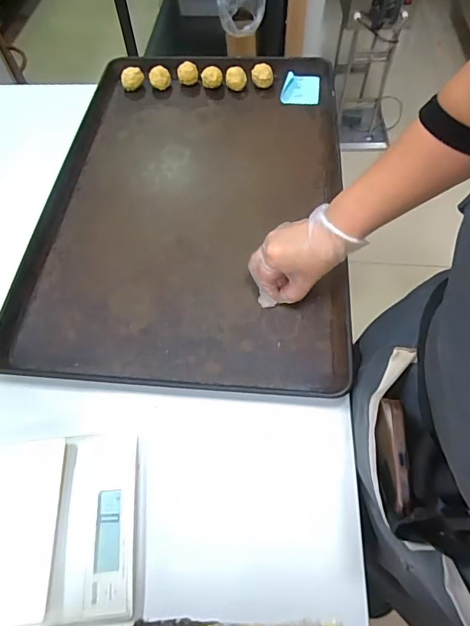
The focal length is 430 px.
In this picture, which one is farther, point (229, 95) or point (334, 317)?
point (229, 95)

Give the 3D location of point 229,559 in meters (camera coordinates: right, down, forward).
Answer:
(-0.006, 0.220, 0.417)

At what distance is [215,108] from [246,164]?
14.3 centimetres

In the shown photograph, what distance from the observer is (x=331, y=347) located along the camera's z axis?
492 millimetres

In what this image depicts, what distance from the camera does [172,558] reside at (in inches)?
16.17

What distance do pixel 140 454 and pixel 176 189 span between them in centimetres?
37.0

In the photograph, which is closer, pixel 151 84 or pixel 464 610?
pixel 464 610

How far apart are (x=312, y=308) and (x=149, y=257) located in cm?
22.3

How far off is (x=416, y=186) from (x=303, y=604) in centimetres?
37.9

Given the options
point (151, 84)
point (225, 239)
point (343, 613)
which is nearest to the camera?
point (343, 613)

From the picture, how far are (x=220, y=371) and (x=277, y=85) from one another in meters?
0.546

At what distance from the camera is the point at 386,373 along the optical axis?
0.372 meters

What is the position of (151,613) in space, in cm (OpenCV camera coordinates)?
(-7.1, 24.8, 39.1)

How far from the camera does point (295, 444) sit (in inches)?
18.32

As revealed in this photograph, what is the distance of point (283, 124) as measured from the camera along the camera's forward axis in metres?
0.701

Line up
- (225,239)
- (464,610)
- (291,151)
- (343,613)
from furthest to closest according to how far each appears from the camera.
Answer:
(291,151) → (225,239) → (343,613) → (464,610)

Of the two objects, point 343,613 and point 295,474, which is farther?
point 295,474

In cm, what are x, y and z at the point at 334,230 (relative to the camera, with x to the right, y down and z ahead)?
(10.2, -8.6, 43.9)

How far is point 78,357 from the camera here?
0.501 m

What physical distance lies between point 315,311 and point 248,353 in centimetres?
9.6

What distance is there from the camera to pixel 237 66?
725 millimetres

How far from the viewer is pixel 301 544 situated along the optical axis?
1.388 ft

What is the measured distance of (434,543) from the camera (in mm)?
313
